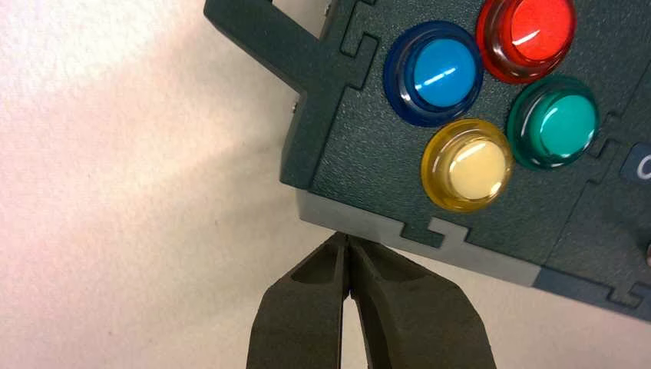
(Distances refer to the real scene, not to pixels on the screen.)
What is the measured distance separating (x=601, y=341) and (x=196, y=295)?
1.027 feet

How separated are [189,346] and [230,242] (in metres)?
0.080

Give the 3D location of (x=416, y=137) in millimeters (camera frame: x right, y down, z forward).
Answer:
(31, -16, 111)

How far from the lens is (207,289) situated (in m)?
0.213

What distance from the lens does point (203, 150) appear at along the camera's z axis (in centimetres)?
19.4

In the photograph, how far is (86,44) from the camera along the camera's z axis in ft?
0.572

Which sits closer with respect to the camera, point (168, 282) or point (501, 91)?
point (501, 91)

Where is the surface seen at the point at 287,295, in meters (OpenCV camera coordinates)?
(-0.009, 0.027, 0.082)

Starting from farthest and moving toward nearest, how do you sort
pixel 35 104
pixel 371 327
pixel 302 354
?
pixel 35 104
pixel 371 327
pixel 302 354

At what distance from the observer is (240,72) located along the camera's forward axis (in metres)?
0.187

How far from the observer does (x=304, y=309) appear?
7.6cm

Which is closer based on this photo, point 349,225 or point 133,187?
point 349,225

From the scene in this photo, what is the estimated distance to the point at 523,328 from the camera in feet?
0.823

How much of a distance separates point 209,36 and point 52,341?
0.213 meters

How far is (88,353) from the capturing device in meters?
0.213

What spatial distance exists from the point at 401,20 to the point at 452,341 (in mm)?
89

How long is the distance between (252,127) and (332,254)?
11.1 cm

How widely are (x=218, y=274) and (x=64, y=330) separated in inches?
4.04

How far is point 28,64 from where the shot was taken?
6.82 inches

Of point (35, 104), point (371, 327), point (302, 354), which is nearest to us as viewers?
point (302, 354)

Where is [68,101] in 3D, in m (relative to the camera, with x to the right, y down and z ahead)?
(-0.139, -0.046, 0.179)

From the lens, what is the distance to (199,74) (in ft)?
0.605

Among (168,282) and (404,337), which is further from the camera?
(168,282)
